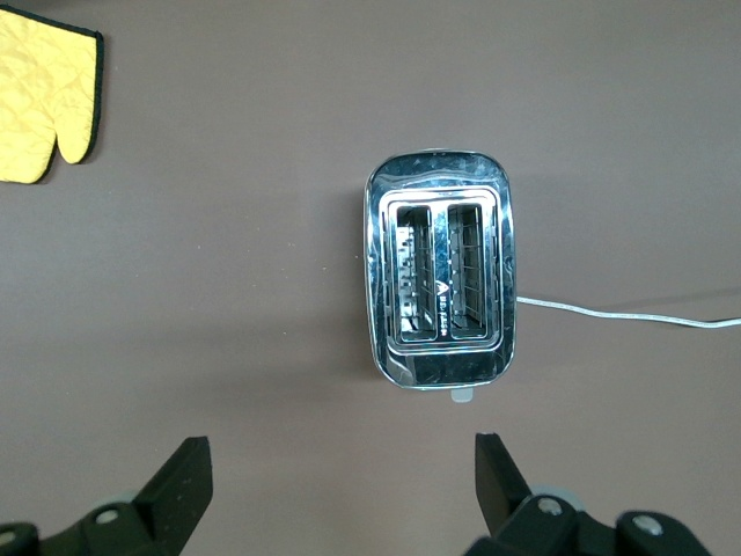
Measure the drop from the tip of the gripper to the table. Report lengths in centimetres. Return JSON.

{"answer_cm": 48}

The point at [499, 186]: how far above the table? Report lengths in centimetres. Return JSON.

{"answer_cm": 18}

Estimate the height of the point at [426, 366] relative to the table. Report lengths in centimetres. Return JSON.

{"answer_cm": 18}

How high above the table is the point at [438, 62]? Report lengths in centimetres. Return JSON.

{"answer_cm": 0}

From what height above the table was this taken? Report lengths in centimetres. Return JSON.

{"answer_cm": 64}

